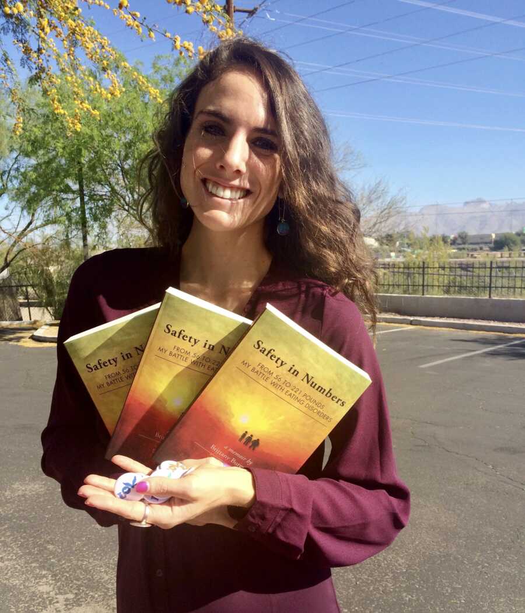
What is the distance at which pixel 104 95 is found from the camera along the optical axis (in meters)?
6.91

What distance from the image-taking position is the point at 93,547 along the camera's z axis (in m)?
3.25

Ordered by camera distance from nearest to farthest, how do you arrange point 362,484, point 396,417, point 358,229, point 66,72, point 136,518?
point 136,518
point 362,484
point 358,229
point 396,417
point 66,72

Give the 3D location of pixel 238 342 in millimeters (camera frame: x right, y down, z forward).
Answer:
(-41, 61, 891)

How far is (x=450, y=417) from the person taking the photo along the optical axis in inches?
228

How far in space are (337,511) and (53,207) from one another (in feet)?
49.8

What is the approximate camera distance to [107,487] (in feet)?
2.85

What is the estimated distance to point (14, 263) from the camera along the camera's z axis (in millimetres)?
17953

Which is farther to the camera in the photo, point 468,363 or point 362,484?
point 468,363

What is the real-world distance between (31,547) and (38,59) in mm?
5942

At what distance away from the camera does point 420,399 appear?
21.5ft

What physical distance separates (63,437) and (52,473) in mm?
89

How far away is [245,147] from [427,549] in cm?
294

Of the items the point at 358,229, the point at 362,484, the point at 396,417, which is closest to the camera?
the point at 362,484

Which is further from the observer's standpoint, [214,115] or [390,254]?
[390,254]

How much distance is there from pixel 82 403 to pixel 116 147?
42.9 feet

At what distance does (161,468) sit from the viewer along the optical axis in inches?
34.0

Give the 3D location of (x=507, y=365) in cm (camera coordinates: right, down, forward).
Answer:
(402, 97, 876)

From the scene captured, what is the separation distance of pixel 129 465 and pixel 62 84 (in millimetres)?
13949

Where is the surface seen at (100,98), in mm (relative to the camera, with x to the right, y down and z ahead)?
(-3953, -5068, 12961)

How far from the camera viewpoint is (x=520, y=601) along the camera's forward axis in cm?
273

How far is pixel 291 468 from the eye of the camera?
3.24 feet

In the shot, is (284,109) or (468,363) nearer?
(284,109)
